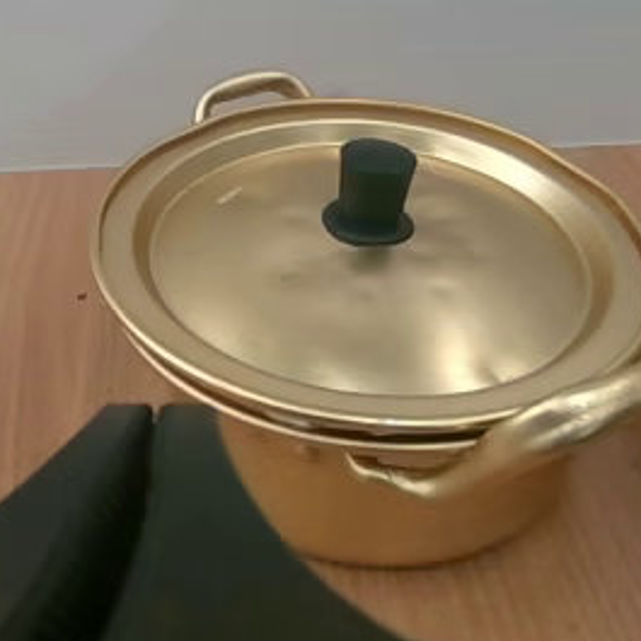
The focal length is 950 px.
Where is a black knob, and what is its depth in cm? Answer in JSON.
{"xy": [376, 189], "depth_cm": 27.2}
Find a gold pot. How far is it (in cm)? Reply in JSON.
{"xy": [364, 516], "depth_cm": 25.2}
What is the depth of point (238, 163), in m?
0.33
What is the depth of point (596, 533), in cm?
28.5
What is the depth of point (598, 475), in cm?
30.4
